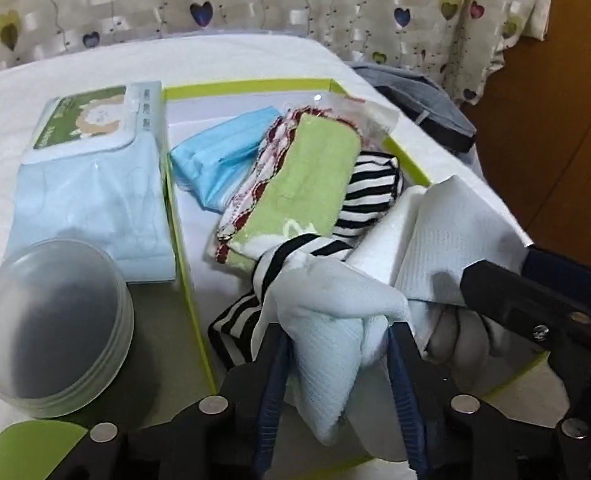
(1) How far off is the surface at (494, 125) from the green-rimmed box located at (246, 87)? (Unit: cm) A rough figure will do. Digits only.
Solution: 88
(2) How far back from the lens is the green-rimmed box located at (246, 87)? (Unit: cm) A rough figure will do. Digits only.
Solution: 29
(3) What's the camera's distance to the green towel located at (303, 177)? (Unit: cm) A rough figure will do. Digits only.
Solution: 19
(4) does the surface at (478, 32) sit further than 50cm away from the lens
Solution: yes
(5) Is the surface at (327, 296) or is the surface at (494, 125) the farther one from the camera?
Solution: surface at (494, 125)
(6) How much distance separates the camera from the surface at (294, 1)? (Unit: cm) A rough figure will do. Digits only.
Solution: 62
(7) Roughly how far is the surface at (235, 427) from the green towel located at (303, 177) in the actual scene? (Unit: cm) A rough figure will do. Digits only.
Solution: 14
